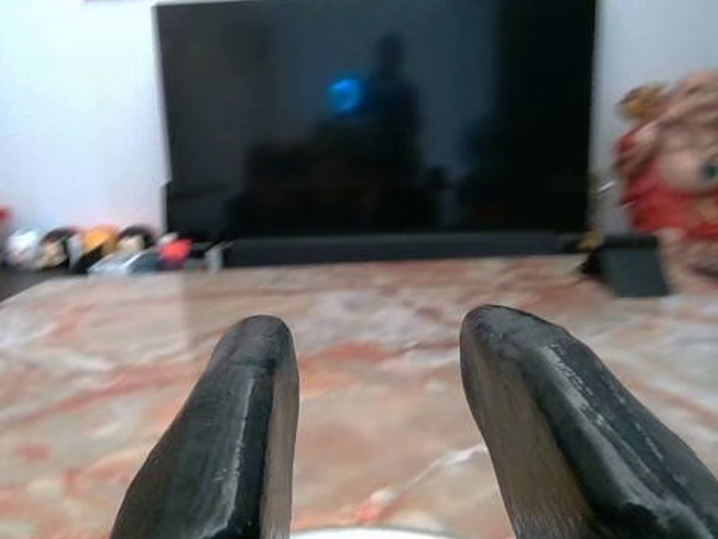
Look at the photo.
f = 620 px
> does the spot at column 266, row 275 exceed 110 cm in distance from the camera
No
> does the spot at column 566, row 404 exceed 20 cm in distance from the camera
No
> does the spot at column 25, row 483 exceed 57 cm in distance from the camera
No
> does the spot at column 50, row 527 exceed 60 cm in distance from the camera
No
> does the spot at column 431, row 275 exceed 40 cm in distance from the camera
Yes
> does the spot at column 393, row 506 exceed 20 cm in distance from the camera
Yes
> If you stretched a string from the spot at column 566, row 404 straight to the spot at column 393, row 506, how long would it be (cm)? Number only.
27.8
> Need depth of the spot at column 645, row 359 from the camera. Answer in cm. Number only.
50.6
